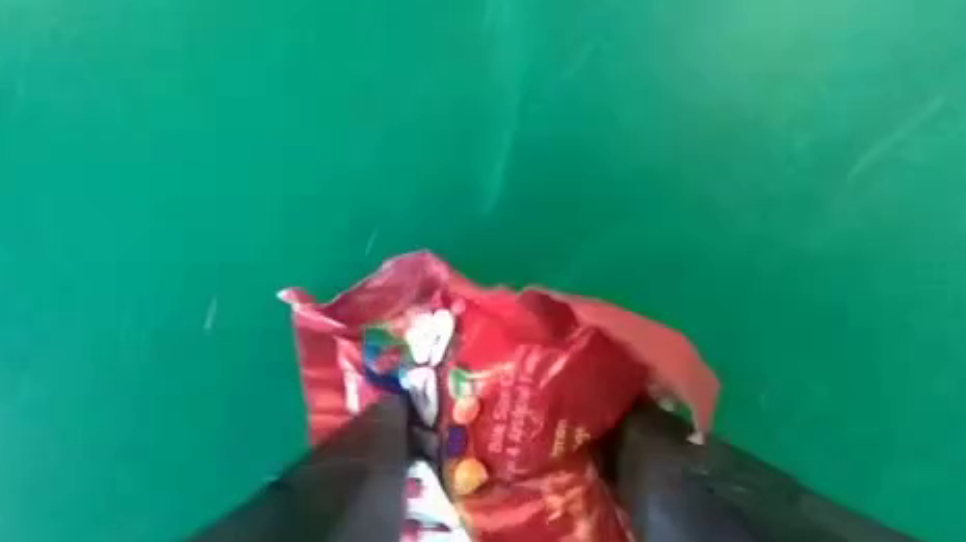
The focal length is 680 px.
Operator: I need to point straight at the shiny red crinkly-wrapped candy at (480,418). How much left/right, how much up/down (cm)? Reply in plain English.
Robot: The planar move that aligns the end effector with the shiny red crinkly-wrapped candy at (480,418) is 0.6cm left and 0.8cm up.
